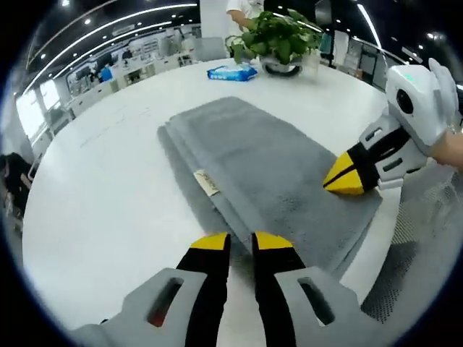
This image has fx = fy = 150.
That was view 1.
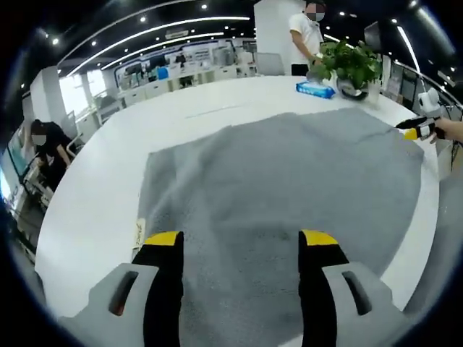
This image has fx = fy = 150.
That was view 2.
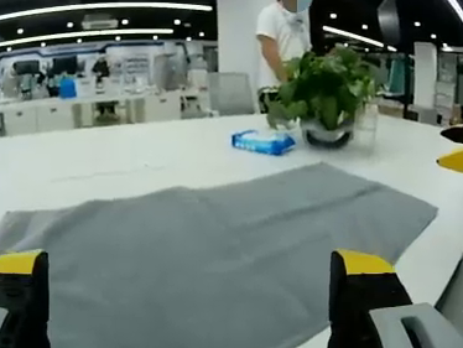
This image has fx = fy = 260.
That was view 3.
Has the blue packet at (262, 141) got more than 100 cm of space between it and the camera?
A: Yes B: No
B: No
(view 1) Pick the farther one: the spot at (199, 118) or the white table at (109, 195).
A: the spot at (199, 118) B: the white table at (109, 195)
A: the spot at (199, 118)
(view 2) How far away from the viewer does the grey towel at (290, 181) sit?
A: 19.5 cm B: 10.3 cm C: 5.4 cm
A: 19.5 cm
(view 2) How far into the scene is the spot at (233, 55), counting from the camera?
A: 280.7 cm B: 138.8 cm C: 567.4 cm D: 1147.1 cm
A: 280.7 cm
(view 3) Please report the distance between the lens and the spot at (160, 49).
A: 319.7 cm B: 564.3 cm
B: 564.3 cm
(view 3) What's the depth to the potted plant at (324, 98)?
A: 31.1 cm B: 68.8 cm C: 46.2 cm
B: 68.8 cm
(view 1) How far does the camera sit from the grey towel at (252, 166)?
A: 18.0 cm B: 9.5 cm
A: 18.0 cm
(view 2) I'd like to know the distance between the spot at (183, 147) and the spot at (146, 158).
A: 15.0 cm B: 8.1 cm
B: 8.1 cm
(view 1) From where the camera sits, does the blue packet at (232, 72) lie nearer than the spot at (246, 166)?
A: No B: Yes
A: No
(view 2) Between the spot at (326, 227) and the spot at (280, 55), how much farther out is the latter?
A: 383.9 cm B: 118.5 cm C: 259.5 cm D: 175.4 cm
D: 175.4 cm
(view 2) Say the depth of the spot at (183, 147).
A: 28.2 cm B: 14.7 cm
A: 28.2 cm
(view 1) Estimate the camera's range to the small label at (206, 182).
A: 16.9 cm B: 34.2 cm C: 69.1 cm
A: 16.9 cm
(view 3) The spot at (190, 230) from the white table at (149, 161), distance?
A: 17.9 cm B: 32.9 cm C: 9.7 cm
B: 32.9 cm
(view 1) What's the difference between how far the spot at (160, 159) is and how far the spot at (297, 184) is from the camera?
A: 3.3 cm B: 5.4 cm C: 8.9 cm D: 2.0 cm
B: 5.4 cm
